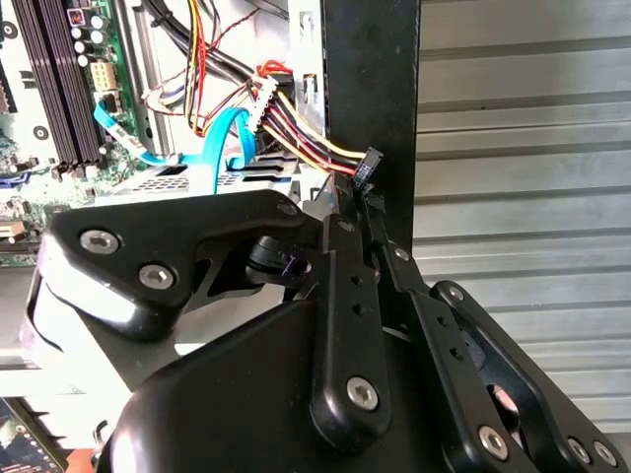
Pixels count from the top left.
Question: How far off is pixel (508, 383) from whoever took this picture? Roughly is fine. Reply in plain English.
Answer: Looking through the camera, pixel (508, 383) is about 10 centimeters away.

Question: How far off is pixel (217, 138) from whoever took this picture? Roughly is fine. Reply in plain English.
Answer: Looking through the camera, pixel (217, 138) is about 16 centimeters away.

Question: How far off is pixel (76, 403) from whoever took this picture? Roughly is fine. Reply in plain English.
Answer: Looking through the camera, pixel (76, 403) is about 45 centimeters away.

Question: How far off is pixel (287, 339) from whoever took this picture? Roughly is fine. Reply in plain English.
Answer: Looking through the camera, pixel (287, 339) is about 8 centimeters away.

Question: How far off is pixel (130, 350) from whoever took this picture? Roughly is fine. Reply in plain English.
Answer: Looking through the camera, pixel (130, 350) is about 7 centimeters away.

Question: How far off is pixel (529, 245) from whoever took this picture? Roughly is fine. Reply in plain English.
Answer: Looking through the camera, pixel (529, 245) is about 37 centimeters away.

